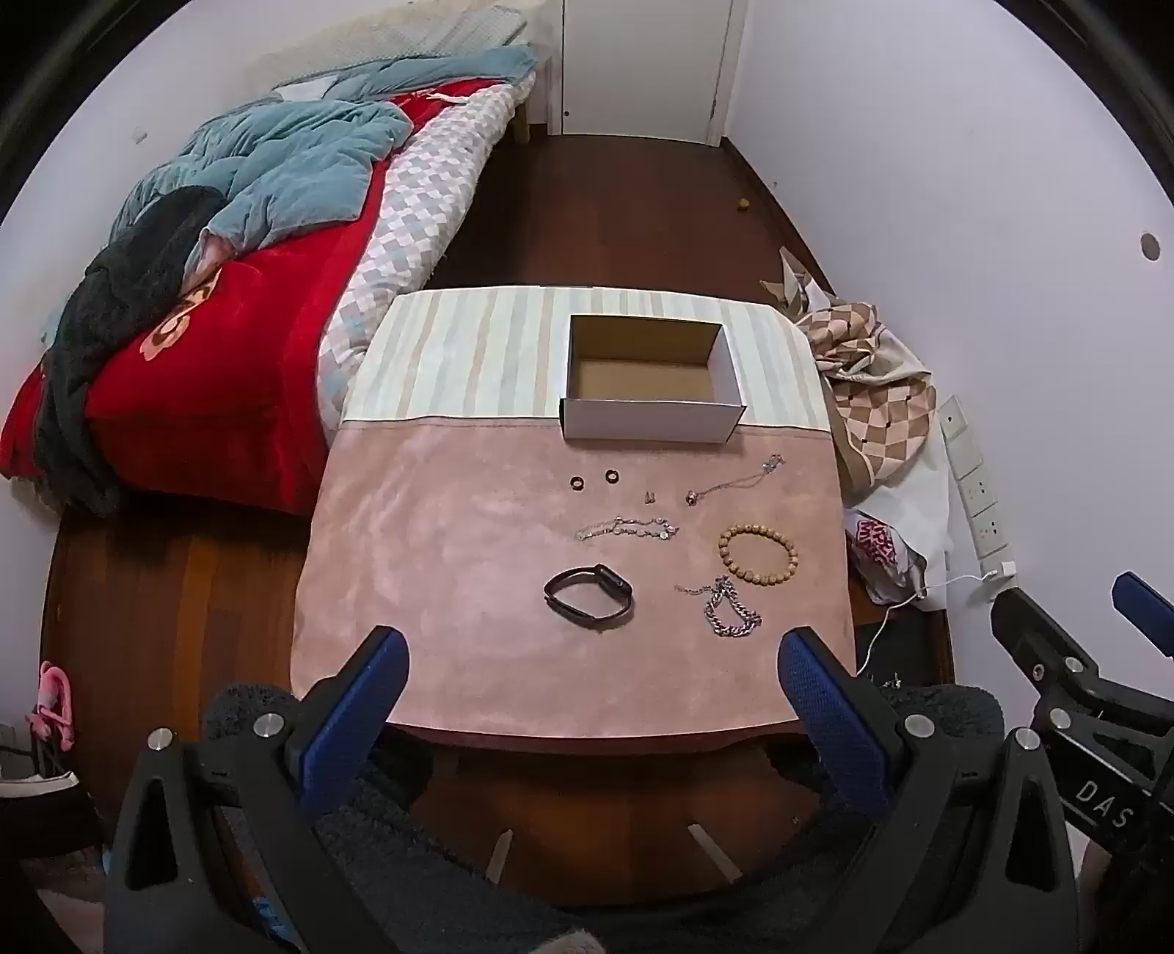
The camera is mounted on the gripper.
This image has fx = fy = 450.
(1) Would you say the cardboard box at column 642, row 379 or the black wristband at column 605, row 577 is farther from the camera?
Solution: cardboard box
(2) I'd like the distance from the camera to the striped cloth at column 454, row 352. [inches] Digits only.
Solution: 20.4
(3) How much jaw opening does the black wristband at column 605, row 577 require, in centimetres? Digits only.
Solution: 7.4
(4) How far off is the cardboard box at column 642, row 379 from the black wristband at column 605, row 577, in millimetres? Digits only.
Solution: 244
